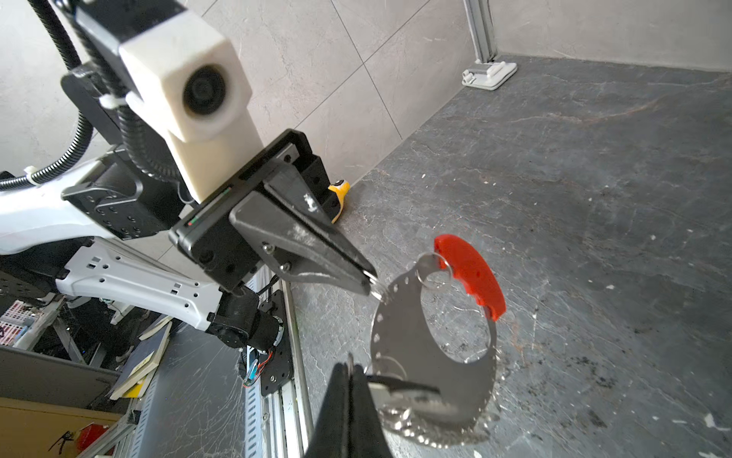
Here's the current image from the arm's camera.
### Tell me the distance from the camera to the spot at pixel <347, 68>. Reply in plain English.
In camera coordinates, the spot at pixel <347, 68> has a depth of 604 mm.

### Compute the depth of the spot at pixel <138, 424> in camera coordinates. Reply in plain English.
From the viewpoint of this photo, the spot at pixel <138, 424> is 636 mm away.

### Say the depth of the spot at pixel <215, 162>. Reply in plain English.
The camera's distance to the spot at pixel <215, 162> comes out to 140 mm.

### Need the closer of the spot at pixel <436, 62> and the spot at pixel <191, 254> to the camera. Reply in plain English.
For the spot at pixel <436, 62> versus the spot at pixel <191, 254>, closer to the camera is the spot at pixel <191, 254>.

### Range to the spot at pixel <124, 292>? Reply in plain English.
The spot at pixel <124, 292> is at a depth of 365 mm.

